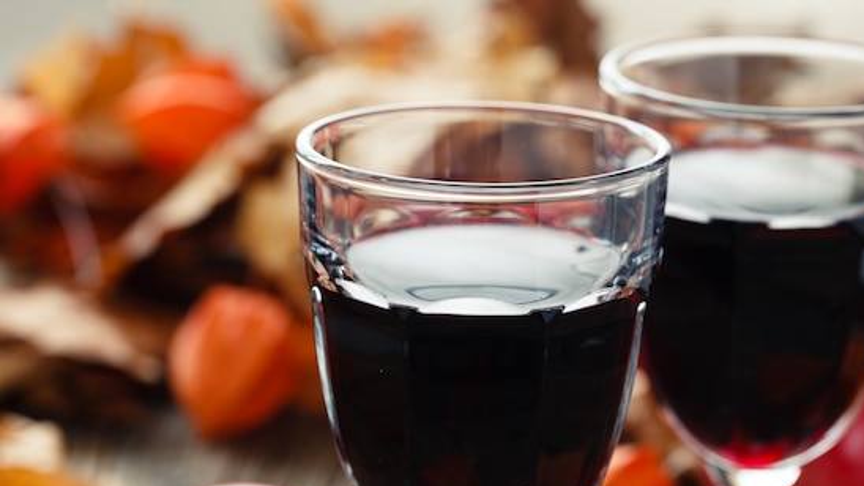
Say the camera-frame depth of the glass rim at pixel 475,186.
Roughly 47.9cm.
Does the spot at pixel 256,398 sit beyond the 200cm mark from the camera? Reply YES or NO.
NO
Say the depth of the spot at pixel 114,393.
I'd estimate 73.0cm.
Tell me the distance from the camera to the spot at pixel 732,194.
I'd say 56.7cm.
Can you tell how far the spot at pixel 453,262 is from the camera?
Around 50.5cm.
